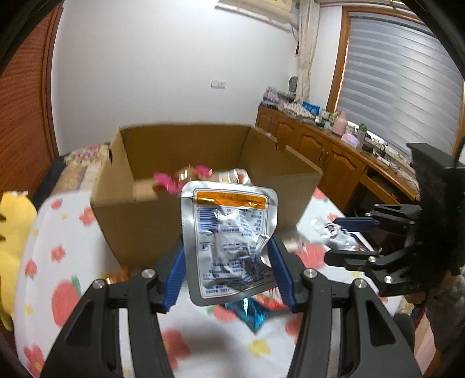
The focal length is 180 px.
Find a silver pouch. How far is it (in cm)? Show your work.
Pixel: (228, 221)
Edges: (183, 243), (266, 243)
Apparent size = 266 − 183 = 83 px
True size ≈ 5.2 cm
Distance from the camera = focal length × true size / apparent size = 180 × 5.2 / 83 = 11.3 cm
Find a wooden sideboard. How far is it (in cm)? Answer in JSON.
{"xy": [352, 172], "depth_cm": 112.9}
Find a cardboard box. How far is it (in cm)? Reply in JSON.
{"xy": [141, 225], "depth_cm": 16.0}
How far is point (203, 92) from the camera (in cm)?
175.3
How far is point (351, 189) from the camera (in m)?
1.165
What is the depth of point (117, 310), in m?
0.060
